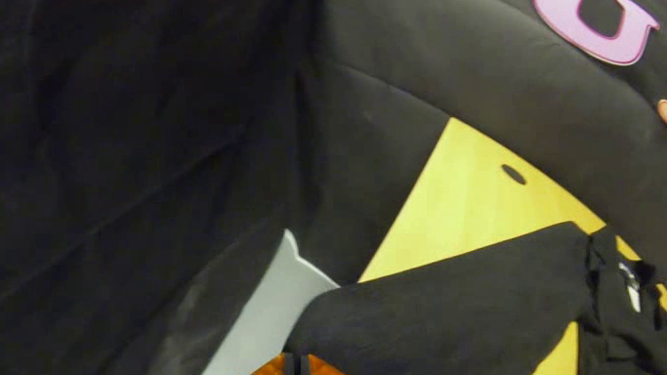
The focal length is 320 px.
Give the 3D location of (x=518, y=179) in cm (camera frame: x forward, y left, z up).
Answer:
(45.5, -30.9, 2.7)

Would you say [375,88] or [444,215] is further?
[375,88]

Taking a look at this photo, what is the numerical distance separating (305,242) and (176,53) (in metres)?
0.90

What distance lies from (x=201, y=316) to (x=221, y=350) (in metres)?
0.25

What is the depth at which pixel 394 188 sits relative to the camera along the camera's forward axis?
80.7 cm

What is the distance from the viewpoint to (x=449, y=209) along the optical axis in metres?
0.27

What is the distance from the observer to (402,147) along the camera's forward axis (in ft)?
2.41

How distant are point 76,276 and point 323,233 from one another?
0.82 metres

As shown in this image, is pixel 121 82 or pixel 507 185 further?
pixel 507 185

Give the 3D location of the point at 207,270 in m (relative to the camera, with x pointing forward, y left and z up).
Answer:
(0.601, 0.269, -0.199)

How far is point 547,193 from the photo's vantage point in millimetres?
462

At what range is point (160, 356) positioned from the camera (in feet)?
1.54

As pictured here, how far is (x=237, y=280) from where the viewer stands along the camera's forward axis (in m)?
0.79

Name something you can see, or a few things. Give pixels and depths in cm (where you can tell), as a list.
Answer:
- yellow table [468, 196]: 31.4 cm
- black sleeve [458, 333]
- garment [629, 343]

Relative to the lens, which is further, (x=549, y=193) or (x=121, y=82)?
(x=549, y=193)

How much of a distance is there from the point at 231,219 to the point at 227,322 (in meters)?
0.40

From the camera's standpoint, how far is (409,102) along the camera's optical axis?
666 millimetres

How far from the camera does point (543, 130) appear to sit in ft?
1.83
